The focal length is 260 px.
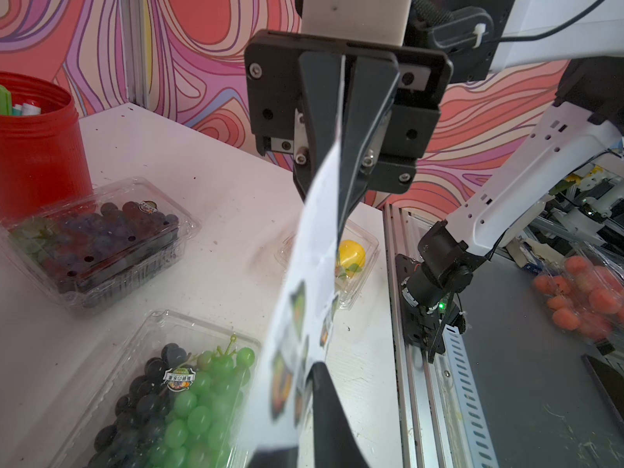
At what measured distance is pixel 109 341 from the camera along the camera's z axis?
285 mm

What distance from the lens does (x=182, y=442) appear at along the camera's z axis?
20.9 cm

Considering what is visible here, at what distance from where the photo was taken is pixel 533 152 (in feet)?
1.095

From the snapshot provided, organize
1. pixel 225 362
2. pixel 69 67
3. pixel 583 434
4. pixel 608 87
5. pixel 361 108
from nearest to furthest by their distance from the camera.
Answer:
pixel 361 108 < pixel 225 362 < pixel 608 87 < pixel 583 434 < pixel 69 67

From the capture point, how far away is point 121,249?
11.39 inches

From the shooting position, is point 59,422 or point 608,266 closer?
point 59,422

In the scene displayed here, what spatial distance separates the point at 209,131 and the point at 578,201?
142.5 centimetres

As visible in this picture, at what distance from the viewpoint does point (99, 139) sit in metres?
0.513

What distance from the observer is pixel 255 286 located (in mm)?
399

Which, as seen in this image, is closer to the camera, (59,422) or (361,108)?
(361,108)

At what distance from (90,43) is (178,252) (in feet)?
1.682

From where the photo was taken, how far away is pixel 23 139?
27.0cm

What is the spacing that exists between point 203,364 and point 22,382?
16.4 cm

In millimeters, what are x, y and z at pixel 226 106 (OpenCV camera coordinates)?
(-225, -315, 680)

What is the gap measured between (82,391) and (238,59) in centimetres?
64.7

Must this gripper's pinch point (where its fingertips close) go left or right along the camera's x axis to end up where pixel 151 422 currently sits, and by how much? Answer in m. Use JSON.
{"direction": "left", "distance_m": 0.128}

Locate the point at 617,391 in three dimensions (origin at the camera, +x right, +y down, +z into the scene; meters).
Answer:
(0.557, 0.270, 0.495)

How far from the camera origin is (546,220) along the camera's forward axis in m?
1.054

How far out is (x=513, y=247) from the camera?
778 millimetres

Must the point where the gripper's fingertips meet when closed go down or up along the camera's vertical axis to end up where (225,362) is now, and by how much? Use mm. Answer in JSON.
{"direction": "down", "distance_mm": 69}

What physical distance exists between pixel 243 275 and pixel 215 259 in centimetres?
5.2

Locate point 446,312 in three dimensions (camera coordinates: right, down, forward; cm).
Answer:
(20.8, 11.4, 41.3)

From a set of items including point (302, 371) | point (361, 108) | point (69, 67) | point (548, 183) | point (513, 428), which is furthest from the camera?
point (69, 67)

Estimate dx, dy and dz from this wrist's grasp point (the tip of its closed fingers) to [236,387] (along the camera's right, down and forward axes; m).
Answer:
(-0.069, 0.085, 0.148)

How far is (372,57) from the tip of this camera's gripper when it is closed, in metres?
0.129

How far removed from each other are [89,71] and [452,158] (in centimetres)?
85.2
